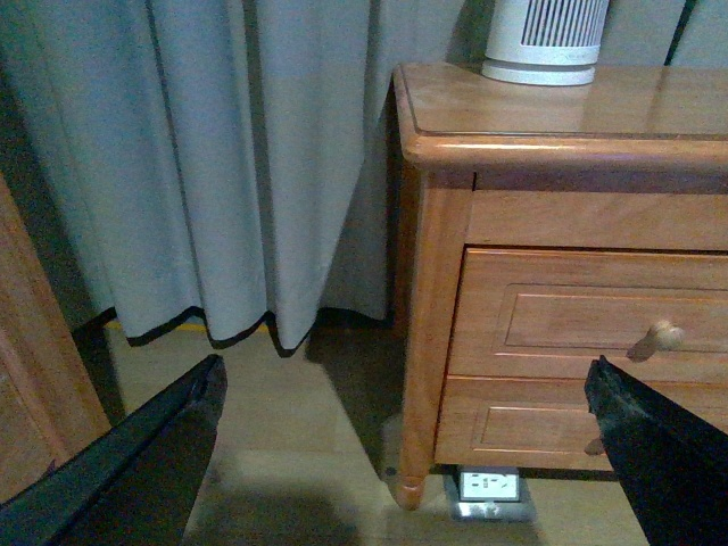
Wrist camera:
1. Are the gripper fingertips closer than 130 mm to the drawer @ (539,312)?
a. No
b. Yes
a. No
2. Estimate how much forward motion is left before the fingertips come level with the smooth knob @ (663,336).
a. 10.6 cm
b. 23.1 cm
b. 23.1 cm
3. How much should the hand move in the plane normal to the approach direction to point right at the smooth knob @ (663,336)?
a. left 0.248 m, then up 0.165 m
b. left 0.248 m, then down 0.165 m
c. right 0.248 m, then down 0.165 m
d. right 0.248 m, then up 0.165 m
c. right 0.248 m, then down 0.165 m
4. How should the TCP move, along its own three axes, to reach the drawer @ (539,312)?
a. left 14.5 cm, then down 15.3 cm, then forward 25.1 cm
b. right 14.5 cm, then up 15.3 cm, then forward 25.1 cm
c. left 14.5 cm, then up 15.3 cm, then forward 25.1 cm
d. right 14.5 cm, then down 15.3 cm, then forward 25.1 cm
d. right 14.5 cm, then down 15.3 cm, then forward 25.1 cm
